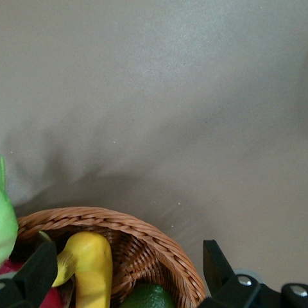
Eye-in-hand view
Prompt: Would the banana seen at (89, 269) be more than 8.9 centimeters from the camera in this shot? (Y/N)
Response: Y

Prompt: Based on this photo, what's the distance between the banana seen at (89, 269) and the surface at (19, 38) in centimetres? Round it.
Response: 24 centimeters

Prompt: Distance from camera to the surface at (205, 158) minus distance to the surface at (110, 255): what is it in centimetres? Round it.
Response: 5 centimeters

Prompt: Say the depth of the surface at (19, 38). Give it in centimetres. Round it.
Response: 25 centimeters

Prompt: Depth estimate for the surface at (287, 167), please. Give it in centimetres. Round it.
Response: 31 centimeters

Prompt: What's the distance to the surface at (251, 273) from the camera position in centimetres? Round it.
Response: 32 centimeters

